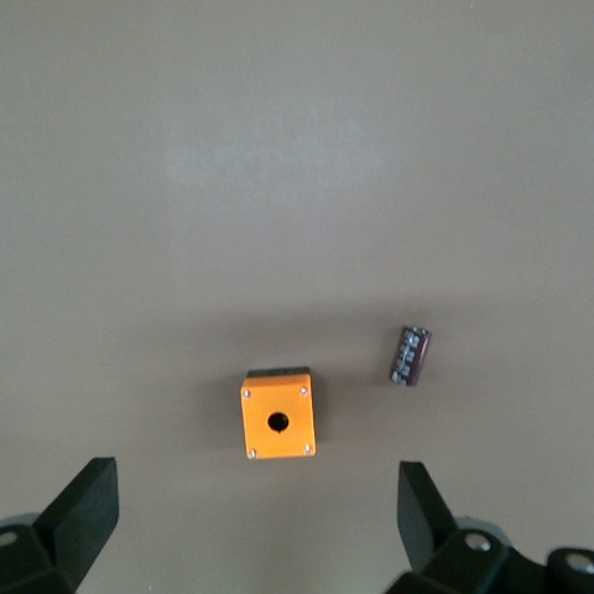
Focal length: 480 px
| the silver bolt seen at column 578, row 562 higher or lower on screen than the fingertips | lower |
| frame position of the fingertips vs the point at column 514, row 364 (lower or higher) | lower |
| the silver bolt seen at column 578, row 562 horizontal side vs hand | right |
